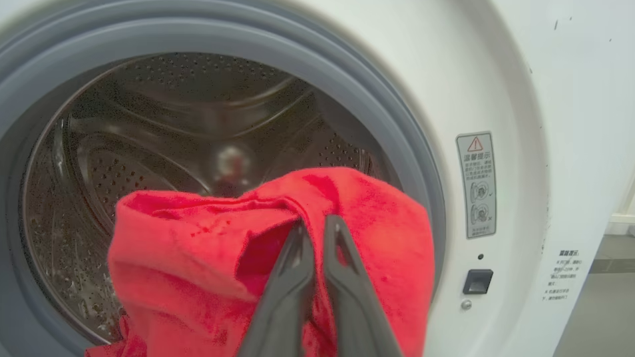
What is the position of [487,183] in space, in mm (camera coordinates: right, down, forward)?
(123, 4, 233)

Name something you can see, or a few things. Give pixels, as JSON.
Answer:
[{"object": "clothes", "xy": [190, 280]}, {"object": "steel drum", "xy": [171, 120]}]

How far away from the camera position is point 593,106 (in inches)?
8.33

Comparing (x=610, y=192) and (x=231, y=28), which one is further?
(x=610, y=192)

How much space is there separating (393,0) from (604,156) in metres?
0.189

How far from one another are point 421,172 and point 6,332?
300 mm

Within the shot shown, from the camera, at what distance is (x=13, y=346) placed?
0.671 feet

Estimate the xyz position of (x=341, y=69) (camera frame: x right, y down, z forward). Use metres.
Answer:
(0.014, -0.061, 0.187)

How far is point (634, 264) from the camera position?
1352 millimetres

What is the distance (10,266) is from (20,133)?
4.29 inches

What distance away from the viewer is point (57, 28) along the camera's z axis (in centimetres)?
15.3

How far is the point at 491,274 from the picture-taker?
25.6cm

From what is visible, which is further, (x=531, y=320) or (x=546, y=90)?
(x=531, y=320)

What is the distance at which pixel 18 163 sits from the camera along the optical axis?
0.215 m

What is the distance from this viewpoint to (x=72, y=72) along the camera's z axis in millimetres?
161

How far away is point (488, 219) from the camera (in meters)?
0.242

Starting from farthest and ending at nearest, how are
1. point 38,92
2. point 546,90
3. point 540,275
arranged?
point 540,275, point 546,90, point 38,92

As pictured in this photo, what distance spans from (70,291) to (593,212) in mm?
442
